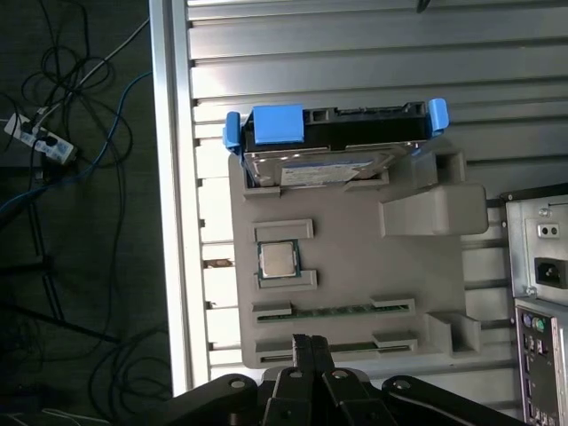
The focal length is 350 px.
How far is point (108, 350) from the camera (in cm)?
115.0
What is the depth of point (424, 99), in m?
0.347
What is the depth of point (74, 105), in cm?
116.3
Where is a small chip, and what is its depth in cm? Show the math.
Pixel: (277, 256)
Edge pixels: (259, 261), (295, 258)
Size in pixels = √((295 - 259)² + (261 - 258)²) = 36 px
Actual size ≈ 3.3 cm
Depth = focal length · actual size / size in pixels = 350 · 3.3 / 36 = 32.1 cm
